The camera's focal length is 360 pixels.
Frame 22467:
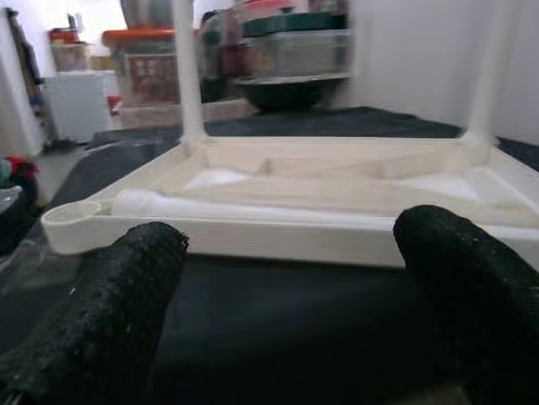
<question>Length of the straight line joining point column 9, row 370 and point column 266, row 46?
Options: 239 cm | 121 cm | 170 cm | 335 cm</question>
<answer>121 cm</answer>
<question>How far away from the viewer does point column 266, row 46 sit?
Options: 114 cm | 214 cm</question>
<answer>114 cm</answer>
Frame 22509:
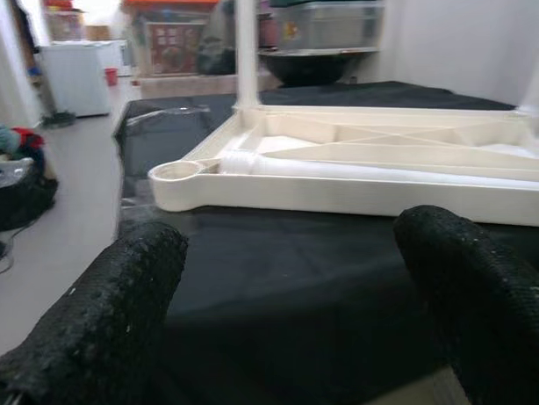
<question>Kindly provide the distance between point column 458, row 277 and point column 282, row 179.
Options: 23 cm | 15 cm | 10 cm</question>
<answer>23 cm</answer>
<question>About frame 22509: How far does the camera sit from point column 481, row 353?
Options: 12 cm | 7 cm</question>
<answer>7 cm</answer>
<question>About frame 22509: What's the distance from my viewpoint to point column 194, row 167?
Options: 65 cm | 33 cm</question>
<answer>33 cm</answer>
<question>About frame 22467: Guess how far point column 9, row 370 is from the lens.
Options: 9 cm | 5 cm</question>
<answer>5 cm</answer>
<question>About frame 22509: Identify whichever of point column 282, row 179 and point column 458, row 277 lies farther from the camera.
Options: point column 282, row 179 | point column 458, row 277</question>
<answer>point column 282, row 179</answer>
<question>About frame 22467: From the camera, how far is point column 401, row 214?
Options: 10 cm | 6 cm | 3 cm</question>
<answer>10 cm</answer>
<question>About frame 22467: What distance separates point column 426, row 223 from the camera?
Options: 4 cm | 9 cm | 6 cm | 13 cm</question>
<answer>9 cm</answer>
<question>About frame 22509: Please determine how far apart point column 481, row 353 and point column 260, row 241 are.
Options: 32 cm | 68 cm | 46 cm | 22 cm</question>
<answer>22 cm</answer>
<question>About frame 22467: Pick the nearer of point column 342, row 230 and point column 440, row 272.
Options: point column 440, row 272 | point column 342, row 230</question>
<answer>point column 440, row 272</answer>
